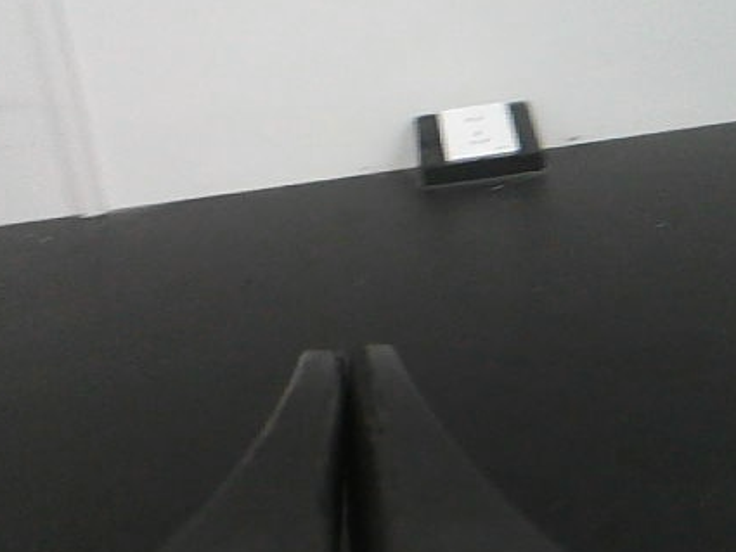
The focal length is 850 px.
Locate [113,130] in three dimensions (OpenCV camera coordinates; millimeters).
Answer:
(-323, -185, 1057)

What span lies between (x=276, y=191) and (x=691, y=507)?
0.710 m

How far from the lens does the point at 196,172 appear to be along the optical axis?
1085 mm

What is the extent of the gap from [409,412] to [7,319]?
79.2 centimetres

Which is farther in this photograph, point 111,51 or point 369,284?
point 111,51

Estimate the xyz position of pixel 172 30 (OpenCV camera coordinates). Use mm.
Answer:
(-239, -302, 1011)

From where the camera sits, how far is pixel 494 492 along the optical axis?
0.082 metres

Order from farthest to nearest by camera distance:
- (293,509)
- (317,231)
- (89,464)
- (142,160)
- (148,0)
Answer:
(142,160) → (148,0) → (317,231) → (89,464) → (293,509)

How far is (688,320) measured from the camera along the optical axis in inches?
25.15

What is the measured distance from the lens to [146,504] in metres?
0.528

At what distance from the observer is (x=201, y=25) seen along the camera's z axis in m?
1.010

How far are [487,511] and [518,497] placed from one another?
0.428 metres

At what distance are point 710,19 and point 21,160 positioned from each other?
0.880 m

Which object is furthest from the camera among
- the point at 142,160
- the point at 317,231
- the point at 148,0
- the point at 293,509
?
the point at 142,160

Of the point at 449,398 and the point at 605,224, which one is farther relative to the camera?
the point at 605,224

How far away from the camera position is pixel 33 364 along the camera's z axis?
0.718 meters

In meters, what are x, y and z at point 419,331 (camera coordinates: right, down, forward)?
(0.042, 0.044, 0.681)

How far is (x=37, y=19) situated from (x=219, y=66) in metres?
0.224

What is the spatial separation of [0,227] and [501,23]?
27.09 inches

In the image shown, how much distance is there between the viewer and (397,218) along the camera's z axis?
921 mm

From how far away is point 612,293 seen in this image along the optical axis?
696 millimetres

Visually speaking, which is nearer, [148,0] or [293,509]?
[293,509]

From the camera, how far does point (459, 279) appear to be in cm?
75.9
